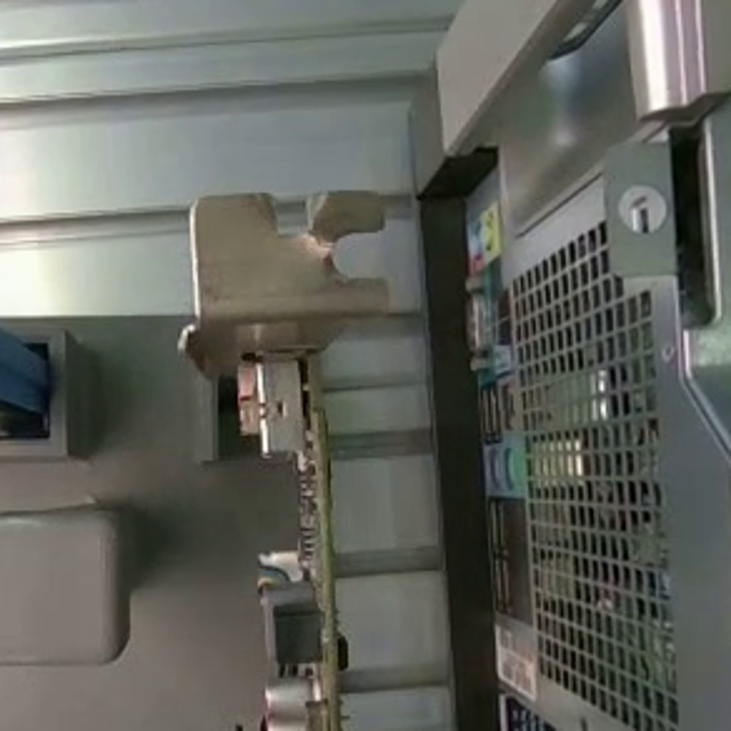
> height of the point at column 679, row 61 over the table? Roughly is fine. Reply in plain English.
It's 149mm up.
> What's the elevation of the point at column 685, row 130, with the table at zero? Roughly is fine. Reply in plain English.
It's 140mm up.
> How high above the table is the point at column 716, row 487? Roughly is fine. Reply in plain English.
It's 149mm up.
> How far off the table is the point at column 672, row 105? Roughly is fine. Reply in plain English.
It's 148mm up.
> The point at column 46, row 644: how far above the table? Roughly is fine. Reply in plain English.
It's 138mm up.
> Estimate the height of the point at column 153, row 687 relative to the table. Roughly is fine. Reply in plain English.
Its height is 0mm.
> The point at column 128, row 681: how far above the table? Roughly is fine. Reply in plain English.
It's 0mm up.
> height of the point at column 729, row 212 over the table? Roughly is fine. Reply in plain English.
It's 140mm up.
